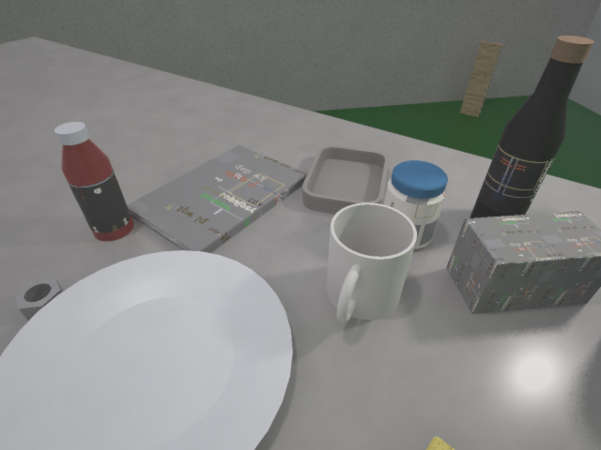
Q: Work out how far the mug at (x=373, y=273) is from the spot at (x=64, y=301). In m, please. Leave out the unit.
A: 0.314
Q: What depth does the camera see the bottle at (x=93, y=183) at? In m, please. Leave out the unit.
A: 0.419
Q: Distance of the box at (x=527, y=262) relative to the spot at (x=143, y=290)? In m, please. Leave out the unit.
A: 0.389
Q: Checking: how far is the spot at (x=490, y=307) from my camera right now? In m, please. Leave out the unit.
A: 0.384
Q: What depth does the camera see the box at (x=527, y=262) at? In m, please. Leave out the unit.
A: 0.341
